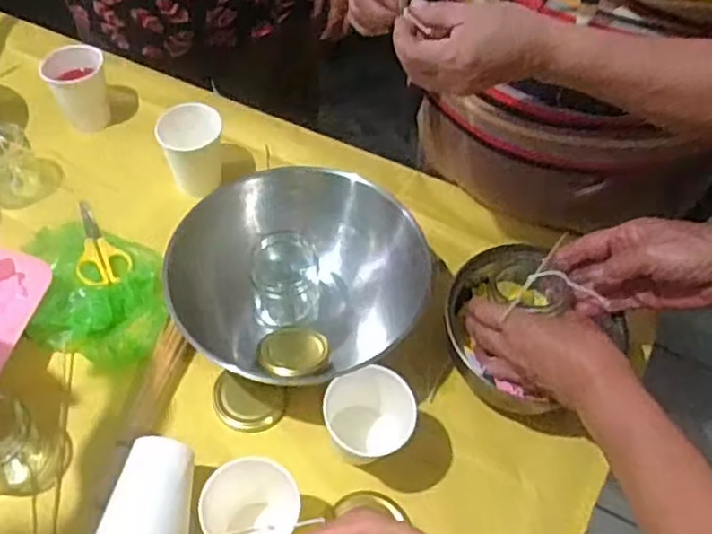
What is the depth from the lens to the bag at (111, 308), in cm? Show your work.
Edge pixels: (107, 232), (107, 367)
True size parallel to the image plane ≈ 13.6 cm
Size in the image = 367 - 232 = 135 px
Focal length ≈ 680 px
Distance from the camera = focal length * true size / size in the image = 680 * 13.6 / 135 = 68.5 cm
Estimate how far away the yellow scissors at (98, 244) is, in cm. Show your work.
Edge pixels: (79, 204), (133, 268)
True size parallel to the image plane ≈ 9.0 cm
Size in the image = sqrt((133 - 79)^2 + (268 - 204)^2) = 84 px
Distance from the camera = focal length * true size / size in the image = 680 * 9.0 / 84 = 72.9 cm
